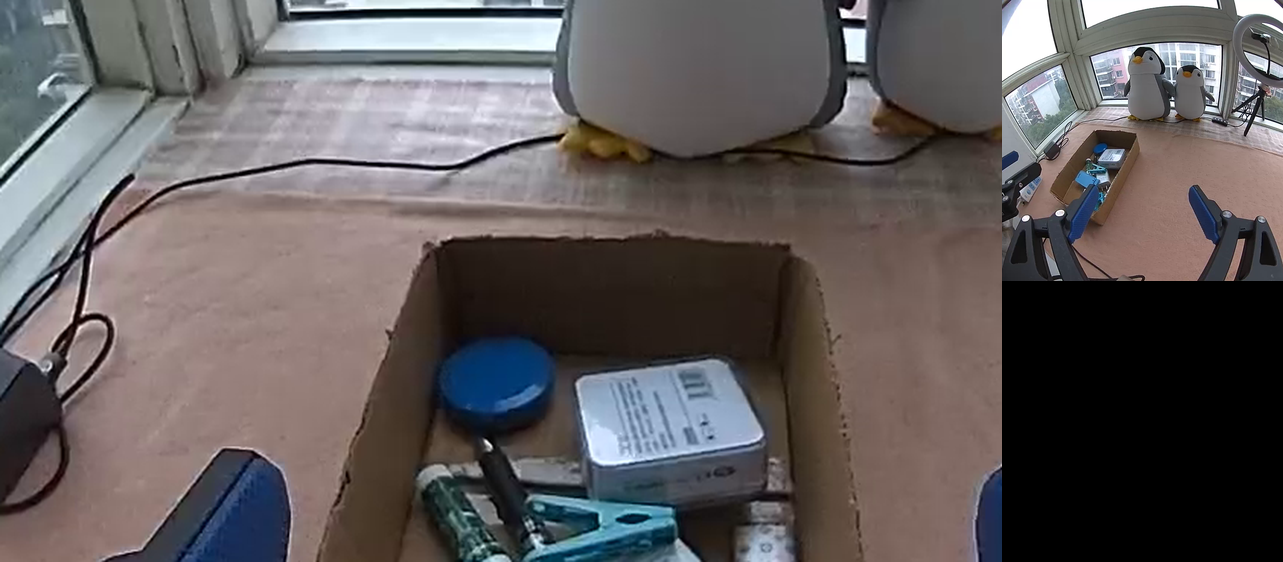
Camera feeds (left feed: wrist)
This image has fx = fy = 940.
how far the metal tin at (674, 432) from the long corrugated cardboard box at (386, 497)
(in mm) Around 113 millimeters
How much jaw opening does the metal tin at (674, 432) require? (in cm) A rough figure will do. Around 7 centimeters
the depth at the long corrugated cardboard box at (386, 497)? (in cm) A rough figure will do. Around 34 centimeters
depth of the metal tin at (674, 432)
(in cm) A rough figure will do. Around 34 centimeters
